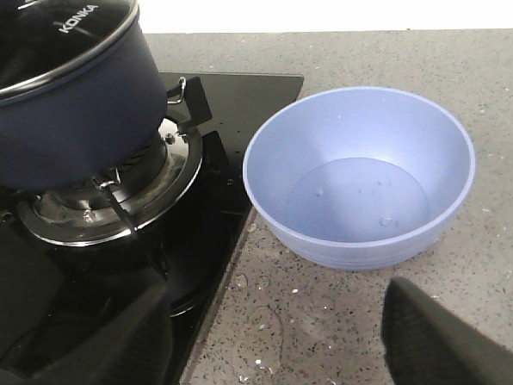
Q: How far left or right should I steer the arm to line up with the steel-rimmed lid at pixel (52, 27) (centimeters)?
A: left 14.2 centimeters
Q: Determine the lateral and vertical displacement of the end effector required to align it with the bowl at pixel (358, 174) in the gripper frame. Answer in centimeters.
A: right 6.8 centimeters, then down 3.2 centimeters
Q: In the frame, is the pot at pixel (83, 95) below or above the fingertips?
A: above
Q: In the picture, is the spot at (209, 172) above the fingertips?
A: yes
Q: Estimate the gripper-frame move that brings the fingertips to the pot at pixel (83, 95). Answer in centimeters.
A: left 12.1 centimeters, then up 3.7 centimeters, then forward 17.6 centimeters
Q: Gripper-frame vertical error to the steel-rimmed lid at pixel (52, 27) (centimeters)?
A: up 7.7 centimeters
